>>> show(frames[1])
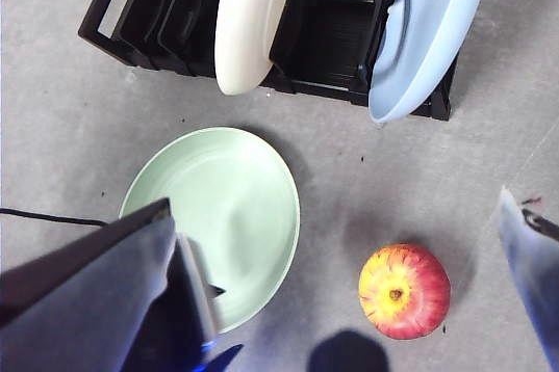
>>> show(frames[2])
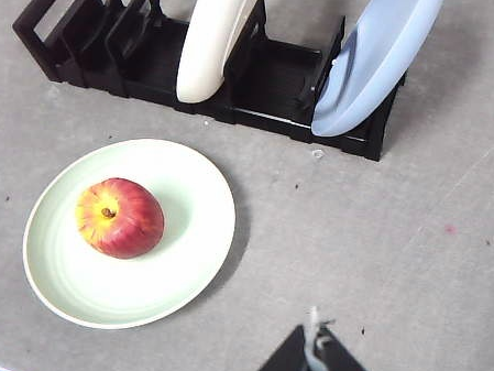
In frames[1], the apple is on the right.
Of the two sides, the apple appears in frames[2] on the left.
